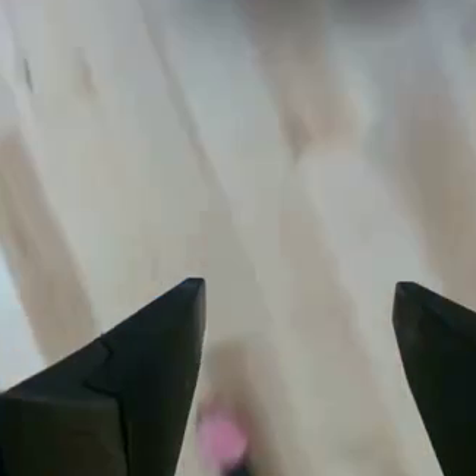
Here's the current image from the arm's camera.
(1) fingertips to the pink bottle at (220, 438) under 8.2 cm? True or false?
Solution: false
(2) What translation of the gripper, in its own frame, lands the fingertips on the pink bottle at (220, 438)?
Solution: left: 3.0 cm, then down: 15.1 cm, then forward: 10.7 cm
